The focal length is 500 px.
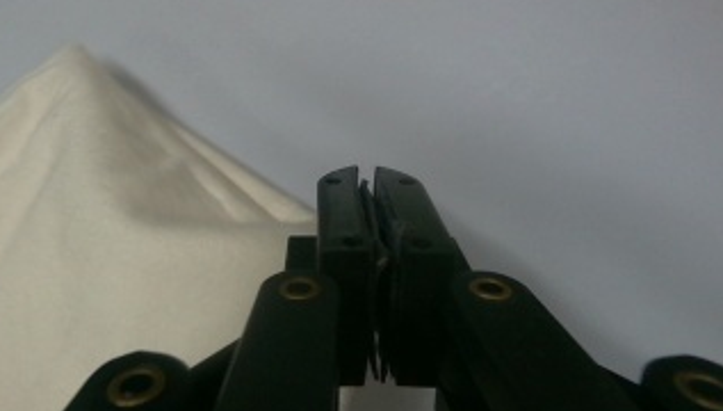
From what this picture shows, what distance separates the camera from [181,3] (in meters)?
0.189

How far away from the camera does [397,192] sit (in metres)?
0.096

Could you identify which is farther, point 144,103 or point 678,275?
point 144,103

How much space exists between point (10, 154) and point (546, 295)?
0.176m

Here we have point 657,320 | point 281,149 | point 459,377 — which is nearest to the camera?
point 459,377

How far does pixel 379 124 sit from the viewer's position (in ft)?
0.535

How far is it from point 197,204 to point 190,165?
0.015 m

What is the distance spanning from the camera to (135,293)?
0.137 m

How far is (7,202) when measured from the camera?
15.0 centimetres

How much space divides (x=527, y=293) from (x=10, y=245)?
15.0cm

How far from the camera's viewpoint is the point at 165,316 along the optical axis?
0.440ft

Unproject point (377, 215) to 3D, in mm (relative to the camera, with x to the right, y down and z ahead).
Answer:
(3, 2, 100)

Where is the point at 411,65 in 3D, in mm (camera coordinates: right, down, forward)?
(17, -49, 174)

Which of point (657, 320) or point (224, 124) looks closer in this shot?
point (657, 320)

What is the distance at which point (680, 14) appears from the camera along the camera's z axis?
18.4 centimetres

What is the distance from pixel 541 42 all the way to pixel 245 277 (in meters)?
0.130

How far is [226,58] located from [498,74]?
0.315ft

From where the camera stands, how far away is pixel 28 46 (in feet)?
0.590

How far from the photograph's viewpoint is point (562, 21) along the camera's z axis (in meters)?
0.183

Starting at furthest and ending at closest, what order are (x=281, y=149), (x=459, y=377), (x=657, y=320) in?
(x=281, y=149), (x=657, y=320), (x=459, y=377)

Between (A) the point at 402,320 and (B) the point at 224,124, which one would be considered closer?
(A) the point at 402,320

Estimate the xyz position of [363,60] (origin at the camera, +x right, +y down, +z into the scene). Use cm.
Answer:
(0.1, -5.2, 17.5)
